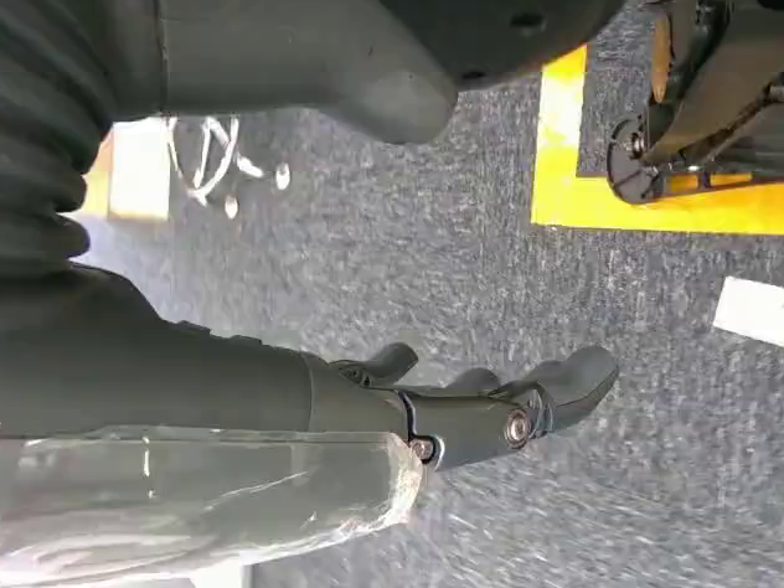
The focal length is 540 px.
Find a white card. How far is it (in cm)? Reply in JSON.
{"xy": [766, 313], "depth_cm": 52.5}
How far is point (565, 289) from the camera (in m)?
0.660
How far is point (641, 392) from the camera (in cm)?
60.5
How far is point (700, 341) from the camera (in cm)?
56.4
